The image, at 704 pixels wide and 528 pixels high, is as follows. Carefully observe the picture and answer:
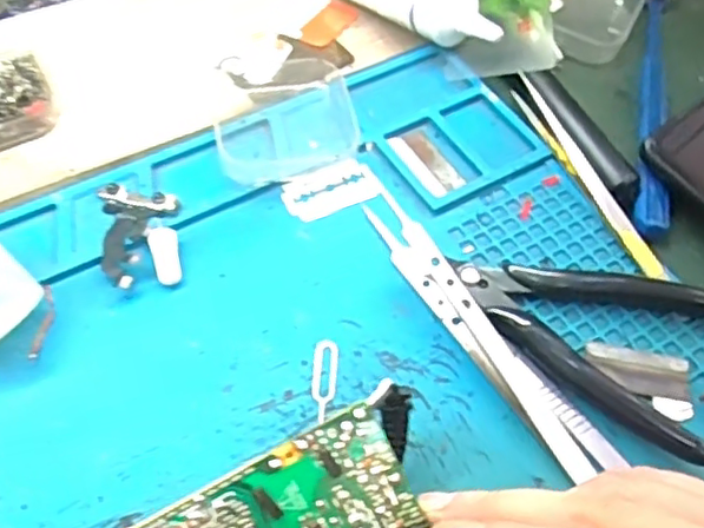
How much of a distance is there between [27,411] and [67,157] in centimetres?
12.8

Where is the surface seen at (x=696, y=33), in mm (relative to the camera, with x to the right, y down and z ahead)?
(188, -126, 414)

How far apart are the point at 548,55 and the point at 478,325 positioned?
157mm

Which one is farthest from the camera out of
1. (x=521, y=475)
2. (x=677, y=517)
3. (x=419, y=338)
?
(x=419, y=338)

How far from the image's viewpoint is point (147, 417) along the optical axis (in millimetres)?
263

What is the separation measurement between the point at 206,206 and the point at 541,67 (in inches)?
6.99

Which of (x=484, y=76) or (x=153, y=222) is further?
(x=484, y=76)

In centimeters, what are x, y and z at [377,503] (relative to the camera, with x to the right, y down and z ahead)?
(0.8, 7.2, 22.3)

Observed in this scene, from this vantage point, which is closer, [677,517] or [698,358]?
[677,517]

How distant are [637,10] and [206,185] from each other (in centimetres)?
25.7

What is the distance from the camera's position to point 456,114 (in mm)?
360

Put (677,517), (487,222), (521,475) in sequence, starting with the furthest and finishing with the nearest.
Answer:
1. (487,222)
2. (521,475)
3. (677,517)

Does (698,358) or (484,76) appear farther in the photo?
(484,76)

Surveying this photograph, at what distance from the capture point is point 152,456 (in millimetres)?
256

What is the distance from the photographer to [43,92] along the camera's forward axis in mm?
348

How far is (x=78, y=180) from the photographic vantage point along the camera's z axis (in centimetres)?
31.9

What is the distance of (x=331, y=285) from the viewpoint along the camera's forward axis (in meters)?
0.303

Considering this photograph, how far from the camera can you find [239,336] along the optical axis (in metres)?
0.286

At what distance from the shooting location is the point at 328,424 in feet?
0.734

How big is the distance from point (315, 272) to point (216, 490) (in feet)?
0.387

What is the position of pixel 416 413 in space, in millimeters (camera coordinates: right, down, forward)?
(24, 55, 273)

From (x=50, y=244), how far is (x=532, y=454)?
20.4 cm

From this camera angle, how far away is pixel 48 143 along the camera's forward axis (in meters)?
0.337
